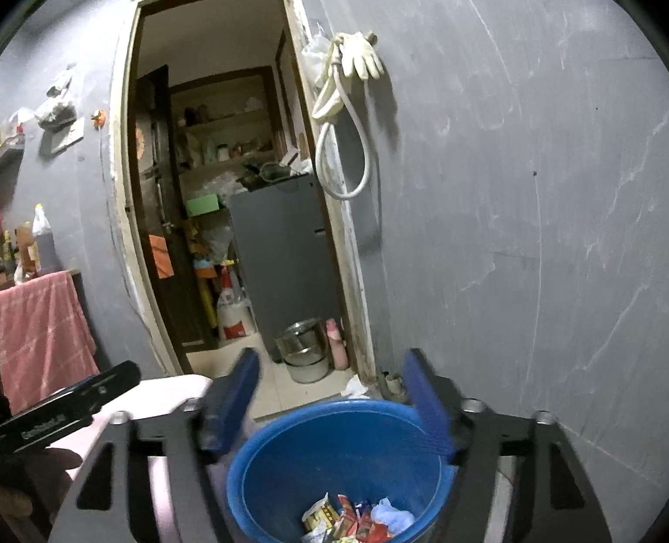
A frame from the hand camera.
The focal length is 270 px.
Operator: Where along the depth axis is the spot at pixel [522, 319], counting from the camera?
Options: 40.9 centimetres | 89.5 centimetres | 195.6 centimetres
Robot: 40.9 centimetres
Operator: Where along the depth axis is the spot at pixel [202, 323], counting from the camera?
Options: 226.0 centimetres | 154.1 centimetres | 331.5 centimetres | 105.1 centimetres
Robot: 154.1 centimetres
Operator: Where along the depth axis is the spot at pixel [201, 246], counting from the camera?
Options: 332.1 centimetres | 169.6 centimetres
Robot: 169.6 centimetres
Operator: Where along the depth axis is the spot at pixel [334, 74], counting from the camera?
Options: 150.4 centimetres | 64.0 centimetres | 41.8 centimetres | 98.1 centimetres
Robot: 64.0 centimetres
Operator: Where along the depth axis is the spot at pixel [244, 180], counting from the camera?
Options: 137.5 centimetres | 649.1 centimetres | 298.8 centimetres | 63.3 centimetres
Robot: 137.5 centimetres
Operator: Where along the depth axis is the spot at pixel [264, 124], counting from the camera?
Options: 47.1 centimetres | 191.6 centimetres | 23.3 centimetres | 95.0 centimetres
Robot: 191.6 centimetres
